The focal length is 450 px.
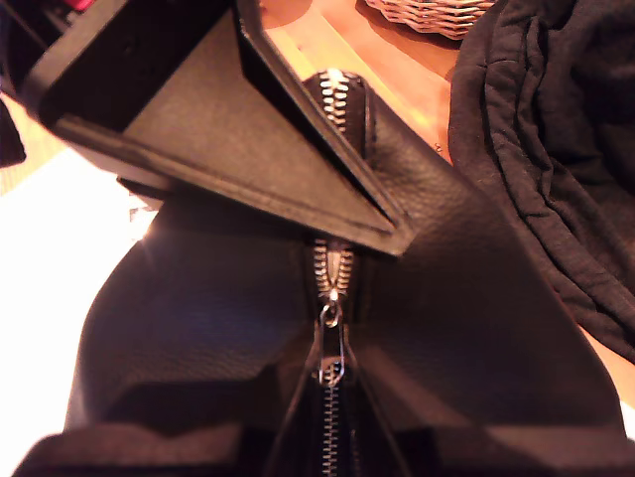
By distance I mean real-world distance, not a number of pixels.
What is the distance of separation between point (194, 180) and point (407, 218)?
2.00 inches

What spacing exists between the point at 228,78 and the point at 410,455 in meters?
0.086

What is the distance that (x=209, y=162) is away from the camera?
0.102 m

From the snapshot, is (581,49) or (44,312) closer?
(44,312)

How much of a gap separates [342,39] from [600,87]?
224mm

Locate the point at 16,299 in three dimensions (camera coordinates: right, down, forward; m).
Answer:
(-0.175, 0.033, 0.257)

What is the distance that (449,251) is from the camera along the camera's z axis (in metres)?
0.112

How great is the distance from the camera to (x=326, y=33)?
0.425 m

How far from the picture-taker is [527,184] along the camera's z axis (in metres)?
0.300

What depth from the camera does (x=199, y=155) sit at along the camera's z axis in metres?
0.101

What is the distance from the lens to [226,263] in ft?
0.375

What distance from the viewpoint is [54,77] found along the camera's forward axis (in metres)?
0.077

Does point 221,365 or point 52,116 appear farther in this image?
point 221,365

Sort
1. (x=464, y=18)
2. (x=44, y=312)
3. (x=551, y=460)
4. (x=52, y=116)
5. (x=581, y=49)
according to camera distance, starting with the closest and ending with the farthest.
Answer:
(x=551, y=460) → (x=52, y=116) → (x=44, y=312) → (x=581, y=49) → (x=464, y=18)

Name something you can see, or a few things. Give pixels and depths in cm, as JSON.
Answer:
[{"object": "zipper", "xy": [332, 269], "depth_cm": 11.1}]

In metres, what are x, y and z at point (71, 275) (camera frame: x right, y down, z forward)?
(-0.149, 0.020, 0.267)

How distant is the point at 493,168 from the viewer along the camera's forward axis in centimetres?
31.1

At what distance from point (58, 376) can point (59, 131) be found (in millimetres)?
195
